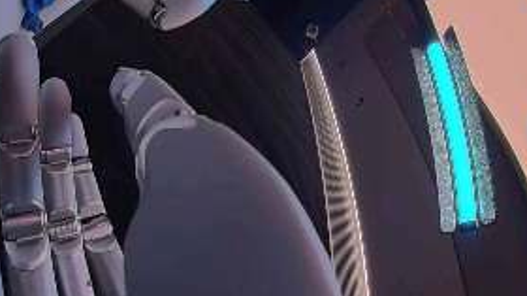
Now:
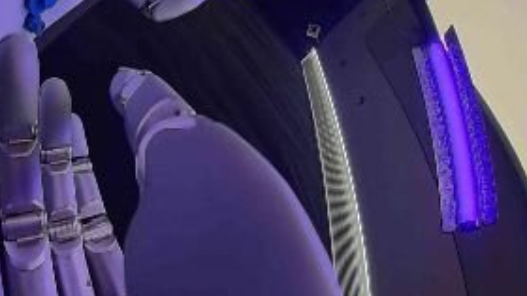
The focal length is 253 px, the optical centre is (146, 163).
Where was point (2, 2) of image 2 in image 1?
[0, 0]
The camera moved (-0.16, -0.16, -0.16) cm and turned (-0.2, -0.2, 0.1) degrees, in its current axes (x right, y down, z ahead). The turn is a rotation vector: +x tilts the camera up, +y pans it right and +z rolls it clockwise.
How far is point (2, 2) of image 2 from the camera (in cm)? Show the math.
In image 1: (0, 0)
Lens distortion: too large to triangulate
Depth ~ 20.7 cm
